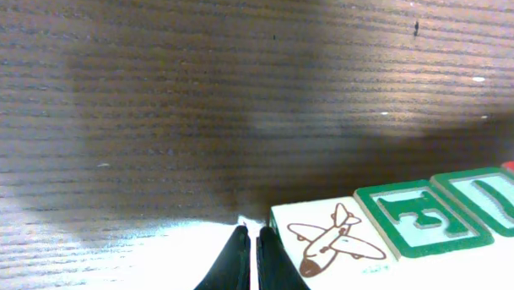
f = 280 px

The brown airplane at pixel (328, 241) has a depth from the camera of 8.4 cm.
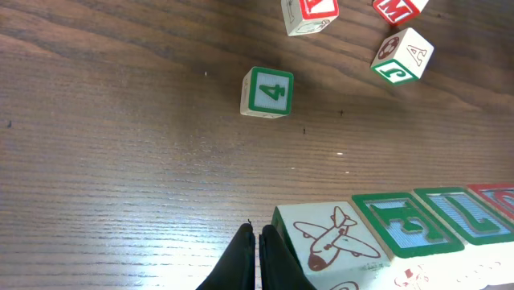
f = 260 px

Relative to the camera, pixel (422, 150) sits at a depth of 24.5 cm.
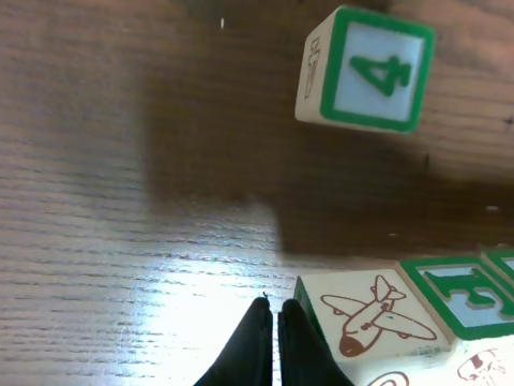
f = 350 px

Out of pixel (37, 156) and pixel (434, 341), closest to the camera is pixel (434, 341).
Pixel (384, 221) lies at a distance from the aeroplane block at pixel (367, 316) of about 5.9 cm.
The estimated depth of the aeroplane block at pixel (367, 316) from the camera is 8.2 cm.
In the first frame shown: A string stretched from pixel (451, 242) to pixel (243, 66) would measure 8.2 cm.
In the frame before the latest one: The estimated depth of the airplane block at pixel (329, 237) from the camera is 8.5 cm.
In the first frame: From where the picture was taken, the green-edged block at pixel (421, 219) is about 8.6 cm away.
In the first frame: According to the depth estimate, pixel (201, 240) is 10.2 cm from the camera.
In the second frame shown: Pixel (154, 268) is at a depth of 18.7 cm.
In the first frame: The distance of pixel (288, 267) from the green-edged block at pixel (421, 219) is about 5.0 cm.
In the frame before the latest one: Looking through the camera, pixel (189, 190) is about 19.2 cm away.
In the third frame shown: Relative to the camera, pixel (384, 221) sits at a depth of 13.3 cm.
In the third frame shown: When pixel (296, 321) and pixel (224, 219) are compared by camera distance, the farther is pixel (224, 219).
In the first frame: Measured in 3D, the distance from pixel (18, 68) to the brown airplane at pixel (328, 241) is 10.1 cm.
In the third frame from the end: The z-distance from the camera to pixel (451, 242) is 8.0 cm.
